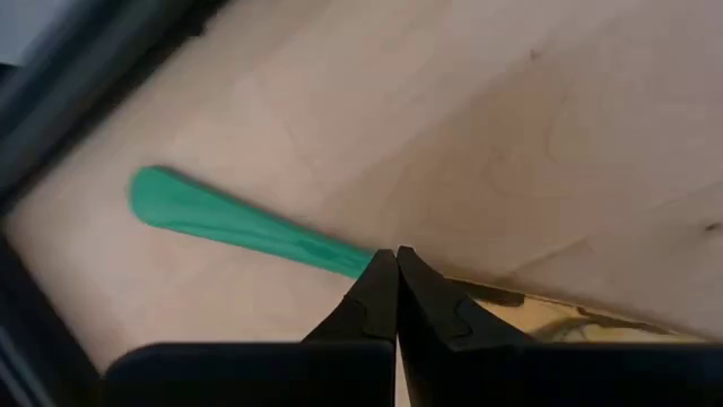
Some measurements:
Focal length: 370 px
The distance between the lens and the spot at pixel (394, 91) is 9.3cm.
The spot at pixel (461, 200) appears at a camera distance of 9.5cm.
The direct distance between the spot at pixel (597, 46) and the spot at pixel (461, 200) works out to 4.5cm.
